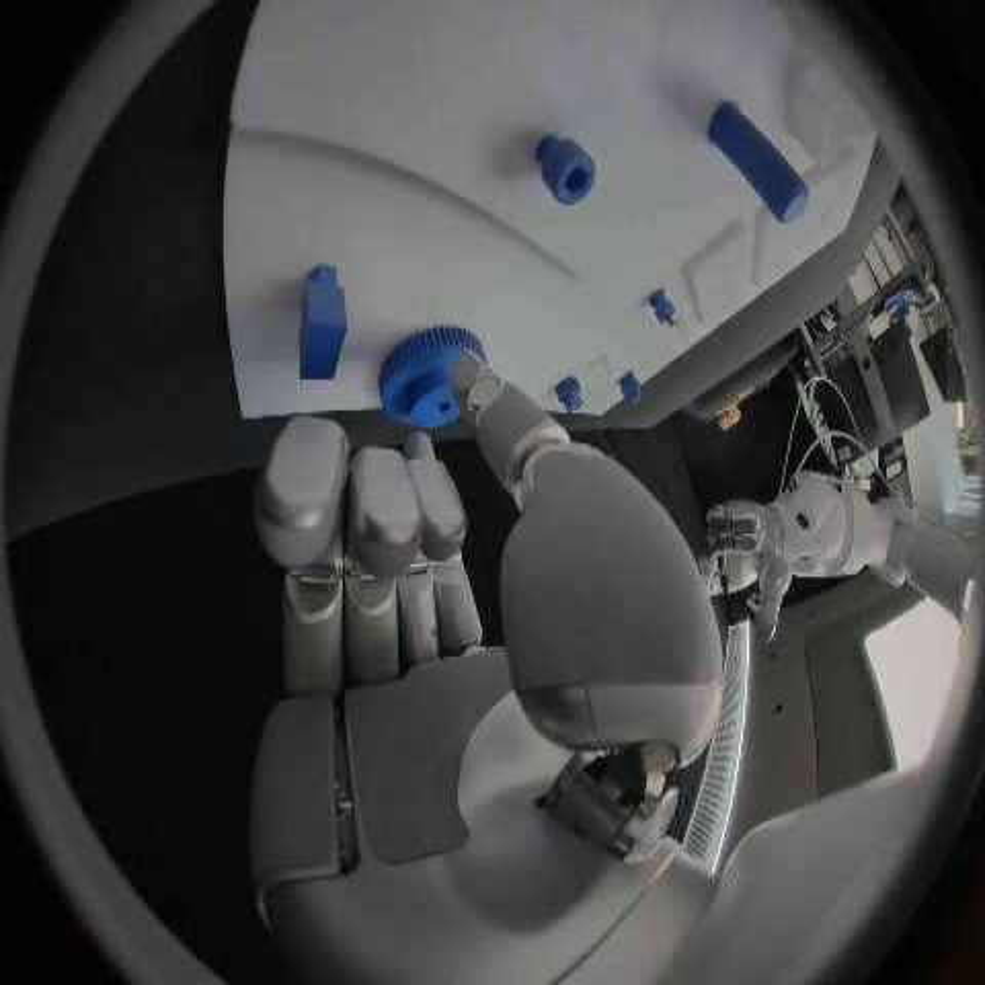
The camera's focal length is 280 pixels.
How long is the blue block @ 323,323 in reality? 31 millimeters end to end.
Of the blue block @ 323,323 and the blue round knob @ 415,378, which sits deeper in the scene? It's the blue round knob.
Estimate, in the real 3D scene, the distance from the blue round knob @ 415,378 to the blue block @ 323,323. Estimated: 64 millimeters.
